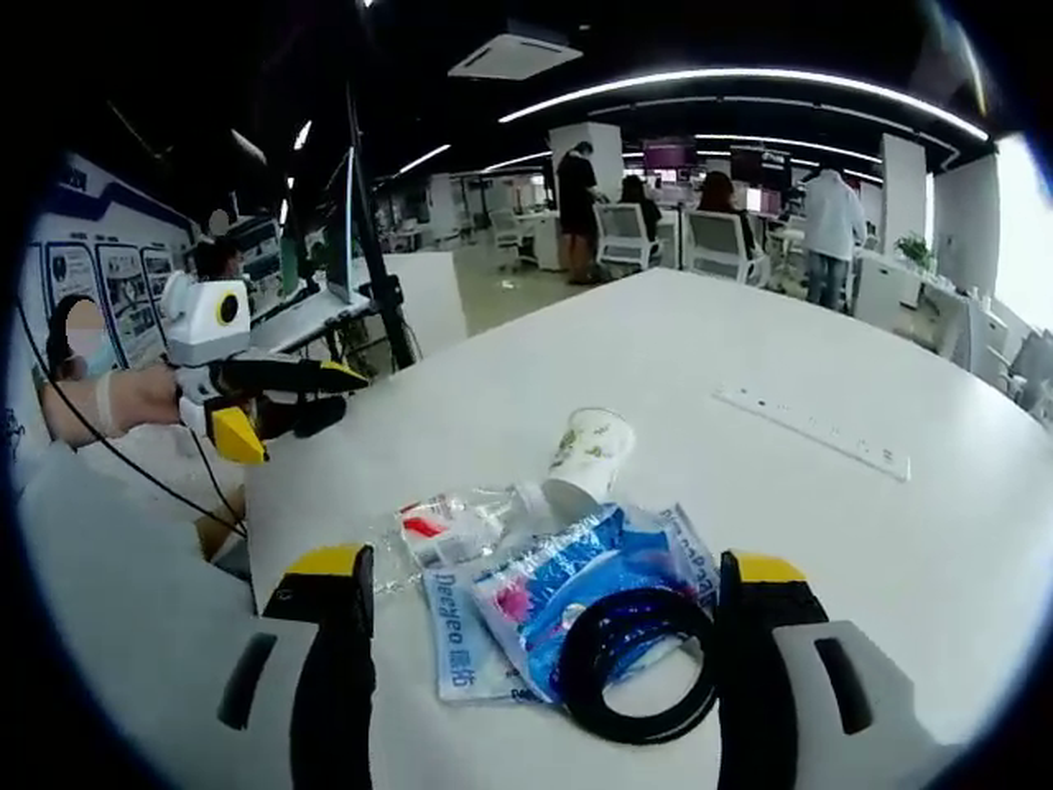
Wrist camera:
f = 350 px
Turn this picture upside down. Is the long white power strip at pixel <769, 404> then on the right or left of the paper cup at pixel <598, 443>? left
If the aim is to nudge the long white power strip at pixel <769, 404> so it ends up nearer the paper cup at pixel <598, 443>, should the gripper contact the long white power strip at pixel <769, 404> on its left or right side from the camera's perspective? right
